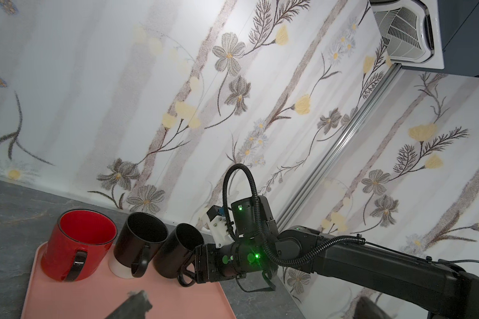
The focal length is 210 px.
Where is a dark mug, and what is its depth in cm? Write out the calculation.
Position in the image: (135, 261)
Endpoints: (118, 236), (153, 255)
Size in the image = sqrt((153 - 118)**2 + (255 - 236)**2) = 40 px
Physical size ~ 7.5 cm
Distance from the camera = focal length * physical size / size in the image = 210 * 7.5 / 40 = 39.4 cm
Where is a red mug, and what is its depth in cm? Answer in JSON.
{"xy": [84, 232], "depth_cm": 39.6}
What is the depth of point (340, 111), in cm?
88.7
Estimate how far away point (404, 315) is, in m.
0.628
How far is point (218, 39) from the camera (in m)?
0.553
